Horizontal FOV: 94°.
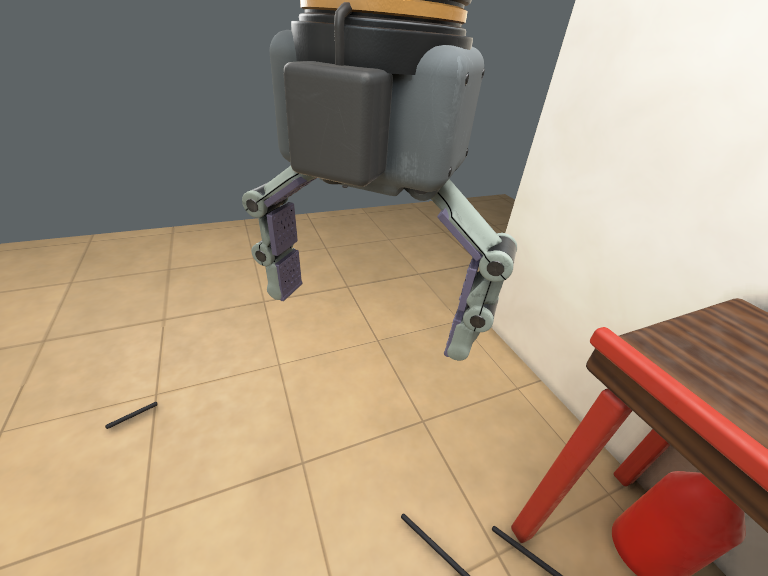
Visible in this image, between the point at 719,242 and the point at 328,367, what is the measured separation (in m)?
1.316

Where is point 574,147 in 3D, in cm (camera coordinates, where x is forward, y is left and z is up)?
(120.2, -64.4, 47.5)

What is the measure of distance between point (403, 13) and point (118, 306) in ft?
6.778

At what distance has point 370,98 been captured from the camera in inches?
4.34

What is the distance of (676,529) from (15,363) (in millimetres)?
2249

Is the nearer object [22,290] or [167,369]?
[167,369]

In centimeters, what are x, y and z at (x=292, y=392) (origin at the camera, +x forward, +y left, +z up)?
(139.1, 35.8, -40.8)

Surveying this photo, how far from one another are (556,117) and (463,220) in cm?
135.0

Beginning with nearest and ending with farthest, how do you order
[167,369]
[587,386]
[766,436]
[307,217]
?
[766,436] → [587,386] → [167,369] → [307,217]

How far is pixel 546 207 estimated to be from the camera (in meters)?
1.352

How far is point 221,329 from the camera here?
1643 mm

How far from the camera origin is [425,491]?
3.694 feet

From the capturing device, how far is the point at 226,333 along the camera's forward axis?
1624mm

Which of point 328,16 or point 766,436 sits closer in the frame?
point 328,16

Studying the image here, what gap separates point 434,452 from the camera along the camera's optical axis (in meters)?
1.234

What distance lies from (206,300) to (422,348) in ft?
3.640

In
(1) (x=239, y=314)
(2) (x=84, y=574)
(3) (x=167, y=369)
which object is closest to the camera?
(2) (x=84, y=574)

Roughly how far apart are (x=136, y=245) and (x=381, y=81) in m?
2.562

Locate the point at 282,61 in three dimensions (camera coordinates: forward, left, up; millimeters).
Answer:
(134, 38, 85)

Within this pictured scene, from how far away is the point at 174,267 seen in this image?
201.5cm

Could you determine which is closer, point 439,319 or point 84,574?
point 84,574

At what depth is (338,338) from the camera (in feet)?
5.418

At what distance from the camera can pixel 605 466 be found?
1.238m
